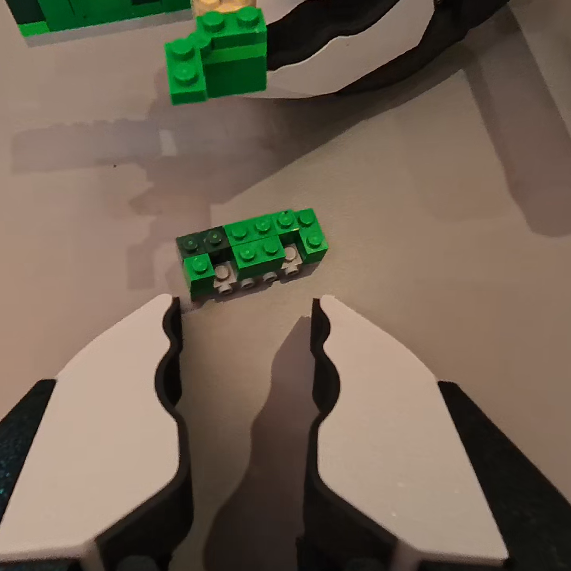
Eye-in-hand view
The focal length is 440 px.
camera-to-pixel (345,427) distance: 3 in
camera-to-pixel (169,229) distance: 6 in
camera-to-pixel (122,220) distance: 6 in
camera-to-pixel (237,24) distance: 4 in
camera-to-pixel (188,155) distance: 7 in
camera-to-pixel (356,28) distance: 6 in
